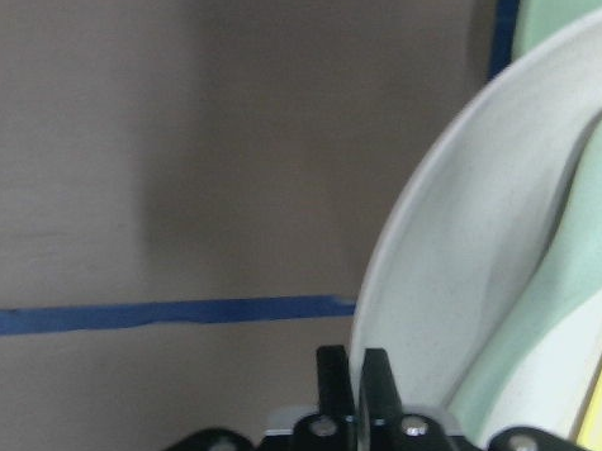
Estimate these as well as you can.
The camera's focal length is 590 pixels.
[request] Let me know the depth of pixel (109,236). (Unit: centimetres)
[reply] Depth: 22.4 cm.
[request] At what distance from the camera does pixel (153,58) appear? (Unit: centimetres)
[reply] About 21.8 cm from the camera.
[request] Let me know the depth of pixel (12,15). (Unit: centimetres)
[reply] I'd say 20.4 cm.
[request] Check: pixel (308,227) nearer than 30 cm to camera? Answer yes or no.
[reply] Yes
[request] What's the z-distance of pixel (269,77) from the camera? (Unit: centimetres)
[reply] 23.0 cm.
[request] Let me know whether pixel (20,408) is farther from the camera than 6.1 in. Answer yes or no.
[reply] Yes
